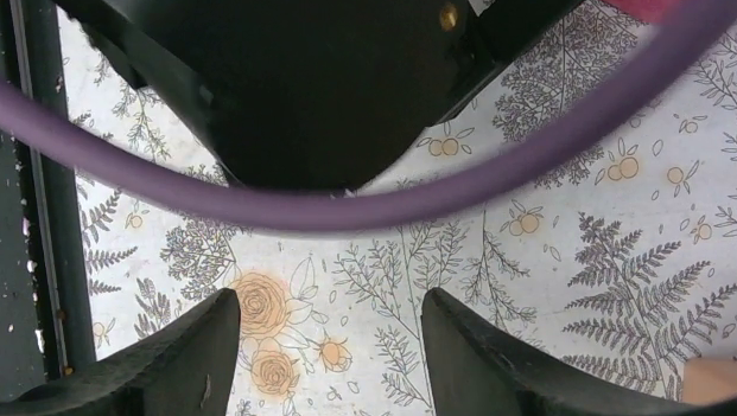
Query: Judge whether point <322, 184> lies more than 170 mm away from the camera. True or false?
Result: False
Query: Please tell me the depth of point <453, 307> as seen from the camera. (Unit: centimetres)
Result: 12.4 cm
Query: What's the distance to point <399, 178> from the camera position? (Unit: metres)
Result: 0.298 m
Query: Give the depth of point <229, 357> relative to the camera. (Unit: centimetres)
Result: 13.0 cm
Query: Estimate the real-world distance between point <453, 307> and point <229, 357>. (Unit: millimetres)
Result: 59 mm
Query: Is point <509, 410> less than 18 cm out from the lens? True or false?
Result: True
